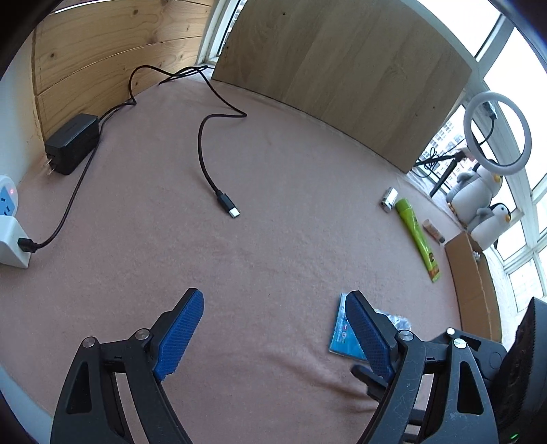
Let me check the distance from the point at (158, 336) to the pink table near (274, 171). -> 22.0 centimetres
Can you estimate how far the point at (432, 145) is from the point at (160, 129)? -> 74.2 centimetres
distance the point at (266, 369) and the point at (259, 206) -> 15.0 centimetres
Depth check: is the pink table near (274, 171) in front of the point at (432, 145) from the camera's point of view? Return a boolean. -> true
